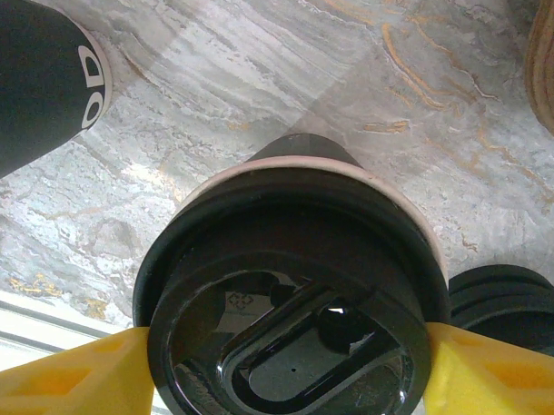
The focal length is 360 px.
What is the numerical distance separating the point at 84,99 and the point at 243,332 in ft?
0.45

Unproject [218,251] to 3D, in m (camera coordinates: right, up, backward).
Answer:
(-0.013, -0.010, -0.078)

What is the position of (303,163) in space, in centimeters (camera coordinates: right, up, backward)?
(0.7, 1.1, -9.0)

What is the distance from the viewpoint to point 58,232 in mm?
234

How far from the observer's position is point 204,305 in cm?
8.4

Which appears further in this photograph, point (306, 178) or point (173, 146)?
point (173, 146)

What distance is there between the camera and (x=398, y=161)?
7.76 inches

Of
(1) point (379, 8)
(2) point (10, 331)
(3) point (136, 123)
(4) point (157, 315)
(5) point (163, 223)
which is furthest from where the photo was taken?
(2) point (10, 331)

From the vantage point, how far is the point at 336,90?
186 mm

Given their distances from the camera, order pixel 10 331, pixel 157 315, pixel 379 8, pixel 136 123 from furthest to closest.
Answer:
pixel 10 331, pixel 136 123, pixel 379 8, pixel 157 315

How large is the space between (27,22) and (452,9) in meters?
0.18

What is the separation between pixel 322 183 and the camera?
0.08 meters

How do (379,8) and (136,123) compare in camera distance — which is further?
(136,123)

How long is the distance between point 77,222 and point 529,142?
272mm

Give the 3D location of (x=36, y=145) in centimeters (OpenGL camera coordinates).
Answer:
(-9.9, 2.5, -14.6)

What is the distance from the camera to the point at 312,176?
84 mm

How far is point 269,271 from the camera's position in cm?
7.4

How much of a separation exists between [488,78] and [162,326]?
189 millimetres

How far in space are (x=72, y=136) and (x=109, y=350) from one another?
13.5cm

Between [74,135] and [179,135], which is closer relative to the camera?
[74,135]

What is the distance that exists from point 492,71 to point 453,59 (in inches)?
0.82

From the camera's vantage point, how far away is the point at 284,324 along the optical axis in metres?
0.08

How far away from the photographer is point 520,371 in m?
0.07
